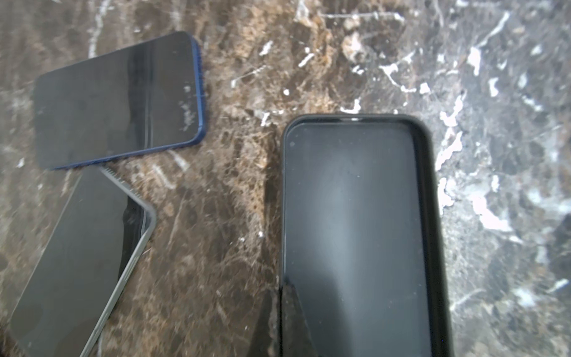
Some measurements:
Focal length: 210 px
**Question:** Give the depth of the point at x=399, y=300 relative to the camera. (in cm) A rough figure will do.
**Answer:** About 11 cm from the camera.

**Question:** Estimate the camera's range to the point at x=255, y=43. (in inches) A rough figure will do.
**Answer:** Its depth is about 5 in.

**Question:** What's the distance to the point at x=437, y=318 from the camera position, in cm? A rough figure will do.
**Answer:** About 10 cm from the camera.

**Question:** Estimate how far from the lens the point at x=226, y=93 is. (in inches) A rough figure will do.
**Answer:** Approximately 5 in.

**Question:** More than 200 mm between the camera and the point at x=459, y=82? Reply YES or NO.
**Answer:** NO

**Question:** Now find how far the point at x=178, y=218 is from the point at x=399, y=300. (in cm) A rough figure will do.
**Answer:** roughly 14 cm

